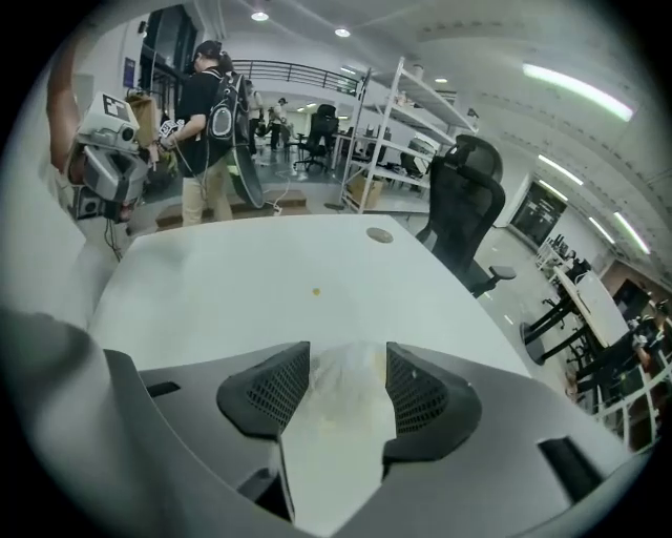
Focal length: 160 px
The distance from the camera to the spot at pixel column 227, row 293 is 16.3 centimetres.
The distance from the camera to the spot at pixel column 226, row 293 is 16.3 centimetres.
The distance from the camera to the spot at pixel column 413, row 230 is 233.6 centimetres.
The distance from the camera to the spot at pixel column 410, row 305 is 20.2 centimetres.
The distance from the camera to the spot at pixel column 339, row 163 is 315.5 centimetres.
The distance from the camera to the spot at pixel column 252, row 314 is 15.4 centimetres.
